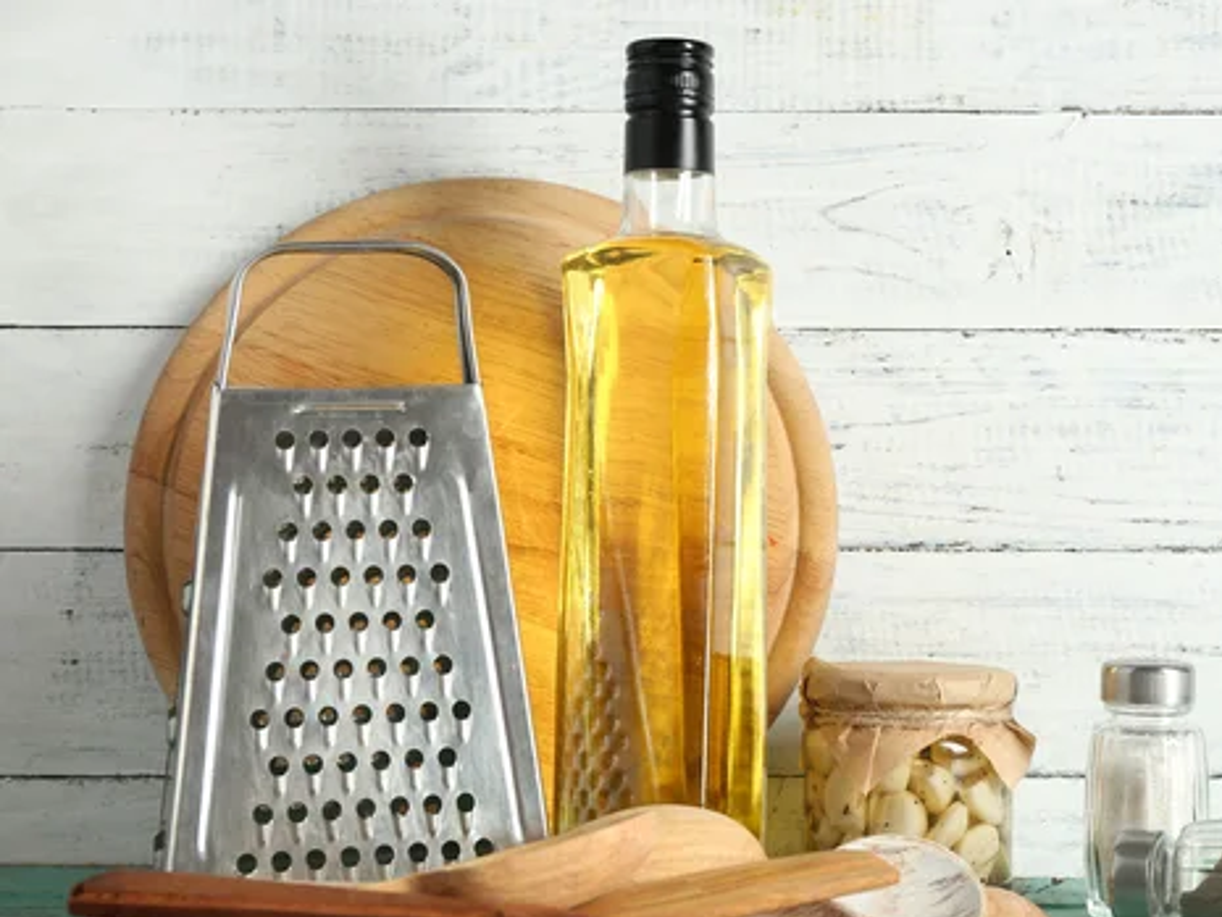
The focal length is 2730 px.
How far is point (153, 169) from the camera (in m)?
1.13
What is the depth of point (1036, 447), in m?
1.14
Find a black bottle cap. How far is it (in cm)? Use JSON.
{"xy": [668, 103], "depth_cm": 100.6}
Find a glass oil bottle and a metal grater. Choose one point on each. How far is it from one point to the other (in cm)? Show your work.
Glass oil bottle: at (666, 482), depth ~ 101.9 cm
Metal grater: at (350, 631), depth ~ 95.3 cm
Gap across the image ~ 11.9 cm
Depth gap = 101.9 - 95.3 = 6.6 cm
Total distance = sqrt(gap across the image**2 + depth gap**2) = sqrt(11.9**2 + 6.6**2) = 13.6 cm
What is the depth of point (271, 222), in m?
1.13
